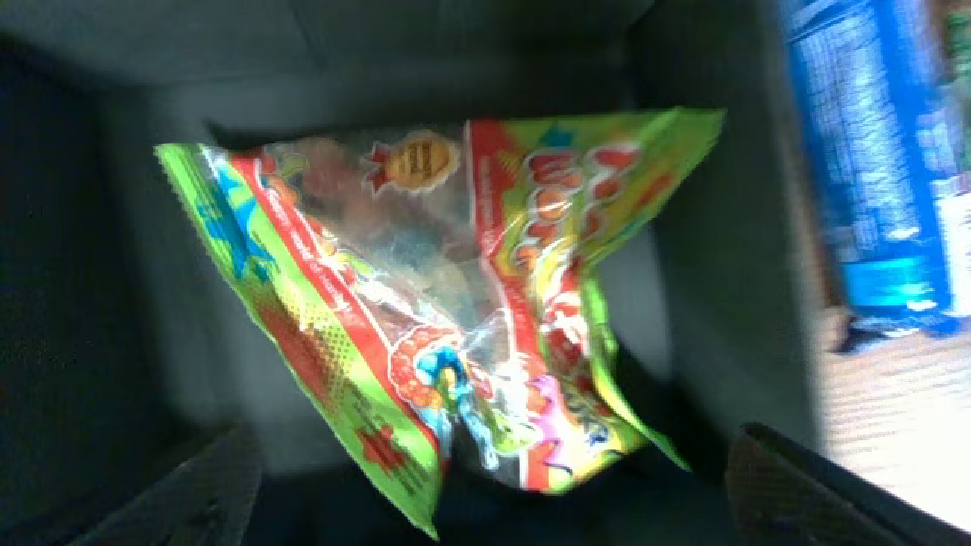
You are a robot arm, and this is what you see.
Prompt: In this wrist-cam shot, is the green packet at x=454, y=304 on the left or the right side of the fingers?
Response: Confirmed: left.

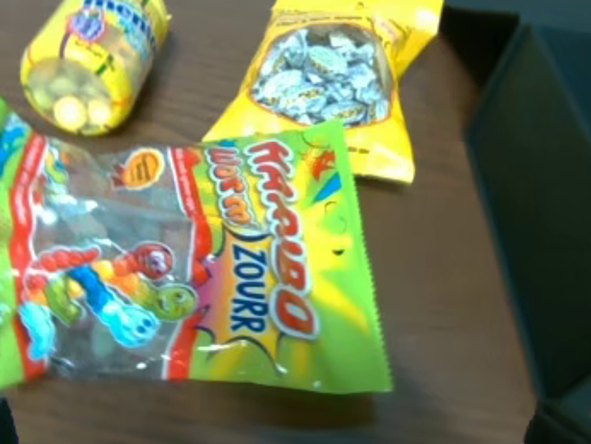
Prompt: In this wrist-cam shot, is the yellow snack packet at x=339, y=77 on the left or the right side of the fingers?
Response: Confirmed: right.

